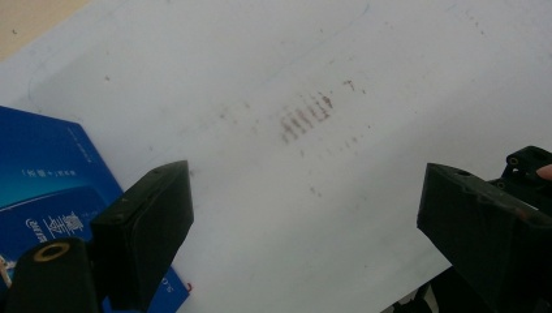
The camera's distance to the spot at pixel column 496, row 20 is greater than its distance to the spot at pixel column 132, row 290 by 10.2 inches.
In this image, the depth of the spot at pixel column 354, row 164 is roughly 13.0 inches.
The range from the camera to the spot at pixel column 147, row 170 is 13.3 inches.
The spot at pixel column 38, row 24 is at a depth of 13.9 inches.
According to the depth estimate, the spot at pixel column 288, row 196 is 13.0 inches from the camera.
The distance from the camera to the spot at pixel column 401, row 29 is 13.0 inches.
